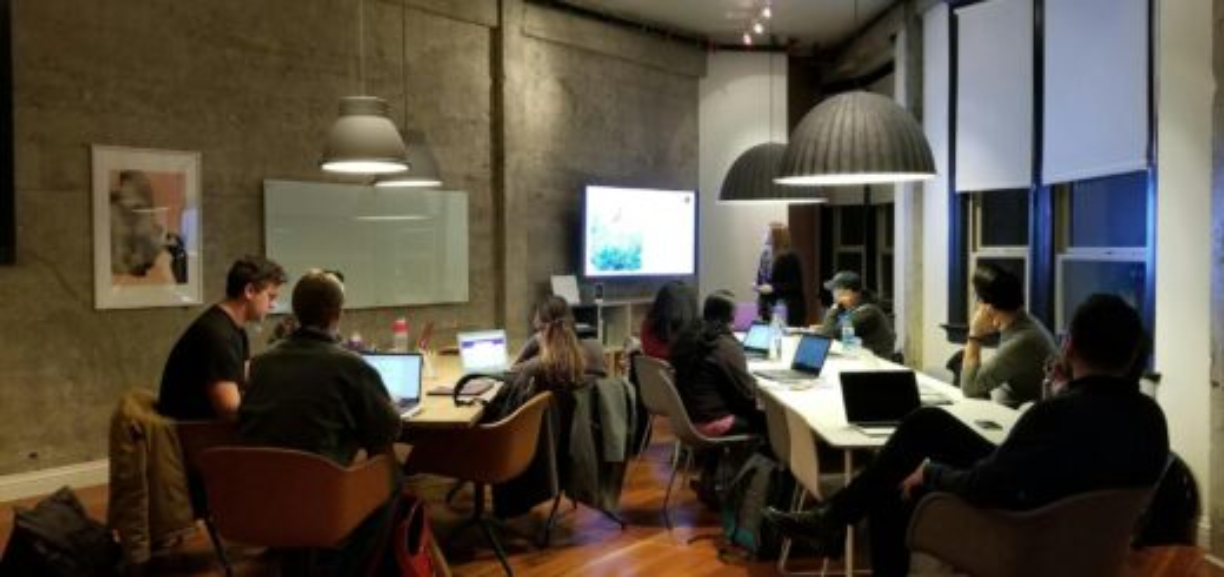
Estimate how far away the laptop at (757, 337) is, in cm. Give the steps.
Edge pixels: (757, 321), (757, 356)
True span: about 22.2 cm
Span in pixels = 356 - 321 = 35 px
Focal length: about 910 px
Distance = focal length * true span / span in pixels = 910 * 22.2 / 35 = 577.2 cm
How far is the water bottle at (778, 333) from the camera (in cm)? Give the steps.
Edge pixels: (777, 302), (777, 359)
True span: about 36.3 cm
Span in pixels = 359 - 302 = 57 px
Distance = focal length * true span / span in pixels = 910 * 36.3 / 57 = 579.5 cm
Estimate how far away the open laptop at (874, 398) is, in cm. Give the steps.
Edge pixels: (842, 402), (921, 402)
True span: about 31.5 cm
Span in pixels = 921 - 842 = 79 px
Distance = focal length * true span / span in pixels = 910 * 31.5 / 79 = 362.8 cm
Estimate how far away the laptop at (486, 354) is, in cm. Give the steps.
Edge pixels: (458, 351), (508, 351)
True span: about 27.8 cm
Span in pixels = 508 - 458 = 50 px
Distance = focal length * true span / span in pixels = 910 * 27.8 / 50 = 506.0 cm
